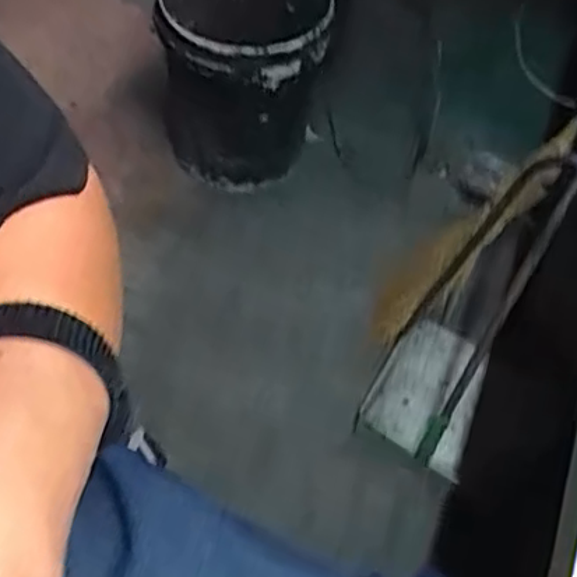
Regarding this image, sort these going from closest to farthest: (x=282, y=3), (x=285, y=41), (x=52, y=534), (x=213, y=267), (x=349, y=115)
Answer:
(x=52, y=534), (x=285, y=41), (x=282, y=3), (x=213, y=267), (x=349, y=115)

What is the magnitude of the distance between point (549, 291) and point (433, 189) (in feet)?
1.736

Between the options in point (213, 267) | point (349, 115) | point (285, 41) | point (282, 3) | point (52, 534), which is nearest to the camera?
point (52, 534)

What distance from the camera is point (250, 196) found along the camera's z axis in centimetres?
164.8

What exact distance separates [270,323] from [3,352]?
4.110 feet

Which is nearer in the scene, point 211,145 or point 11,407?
point 11,407

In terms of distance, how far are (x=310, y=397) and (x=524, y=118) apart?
27.65 inches

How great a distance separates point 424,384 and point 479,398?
9.6cm

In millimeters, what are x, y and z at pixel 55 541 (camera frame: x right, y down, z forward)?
(-72, 78, 240)

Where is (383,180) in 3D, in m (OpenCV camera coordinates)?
(0.223, -0.253, 1.871)

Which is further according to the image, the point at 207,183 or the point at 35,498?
the point at 207,183

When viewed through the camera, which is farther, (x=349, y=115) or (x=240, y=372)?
(x=349, y=115)

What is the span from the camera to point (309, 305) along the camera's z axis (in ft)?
4.916

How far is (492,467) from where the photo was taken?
4.215ft

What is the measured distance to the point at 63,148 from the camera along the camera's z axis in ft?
1.154

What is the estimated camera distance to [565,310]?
1.243 metres

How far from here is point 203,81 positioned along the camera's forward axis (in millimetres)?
1353

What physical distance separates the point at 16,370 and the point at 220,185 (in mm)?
1335

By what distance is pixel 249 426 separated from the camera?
1448 millimetres

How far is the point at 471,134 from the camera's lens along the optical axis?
170.4 centimetres

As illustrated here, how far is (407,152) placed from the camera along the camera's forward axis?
71.78 inches

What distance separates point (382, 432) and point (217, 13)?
31.61 inches

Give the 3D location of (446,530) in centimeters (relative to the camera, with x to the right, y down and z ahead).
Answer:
(26.0, 39.9, 130.6)
